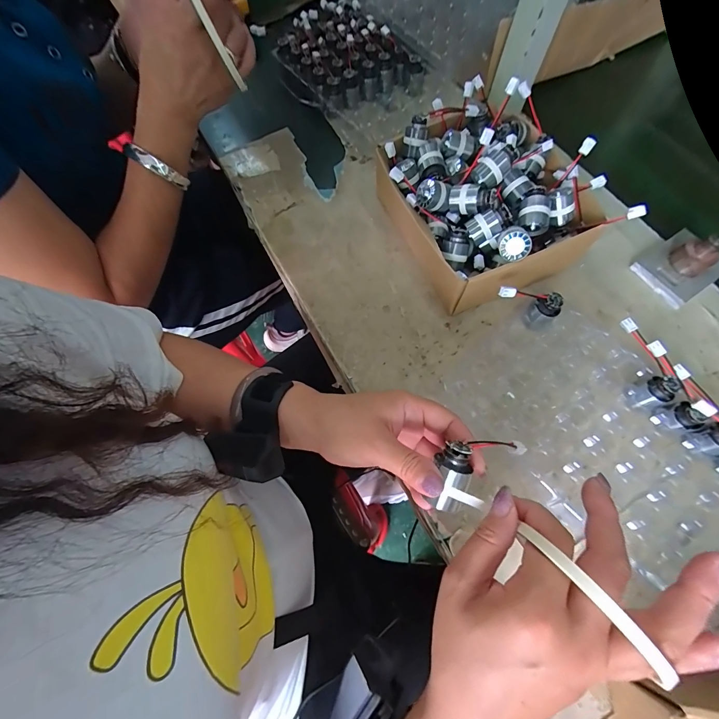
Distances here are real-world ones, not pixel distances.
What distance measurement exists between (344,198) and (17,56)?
0.34 meters

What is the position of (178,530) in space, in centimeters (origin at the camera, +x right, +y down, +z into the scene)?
(-10.6, 10.0, 20.1)

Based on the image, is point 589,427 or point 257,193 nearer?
point 589,427

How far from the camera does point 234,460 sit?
25.3 centimetres

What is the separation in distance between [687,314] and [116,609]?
0.57m

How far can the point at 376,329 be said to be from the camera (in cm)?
39.7

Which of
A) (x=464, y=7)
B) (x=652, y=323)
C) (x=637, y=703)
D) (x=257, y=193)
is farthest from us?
(x=464, y=7)

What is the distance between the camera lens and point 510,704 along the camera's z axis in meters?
0.17

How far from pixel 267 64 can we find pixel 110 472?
663 mm

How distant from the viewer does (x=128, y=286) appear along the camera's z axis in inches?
16.59

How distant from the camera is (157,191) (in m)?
0.39

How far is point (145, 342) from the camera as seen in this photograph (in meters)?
0.30

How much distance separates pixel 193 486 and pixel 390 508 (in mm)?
867

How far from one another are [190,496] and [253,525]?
12.9 centimetres

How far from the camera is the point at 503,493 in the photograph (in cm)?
21.0

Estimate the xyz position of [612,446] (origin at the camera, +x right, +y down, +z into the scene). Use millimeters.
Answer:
(252, 86, 343)

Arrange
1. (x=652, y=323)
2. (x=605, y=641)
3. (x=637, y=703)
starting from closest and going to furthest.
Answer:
(x=605, y=641) → (x=637, y=703) → (x=652, y=323)

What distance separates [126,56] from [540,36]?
523 millimetres

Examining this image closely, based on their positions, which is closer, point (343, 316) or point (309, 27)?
point (343, 316)

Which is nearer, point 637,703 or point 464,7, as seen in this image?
point 637,703

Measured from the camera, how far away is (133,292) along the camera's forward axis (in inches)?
16.84

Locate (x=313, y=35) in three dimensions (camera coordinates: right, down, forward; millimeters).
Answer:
(-74, -524, 557)

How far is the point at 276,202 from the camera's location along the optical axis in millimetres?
466
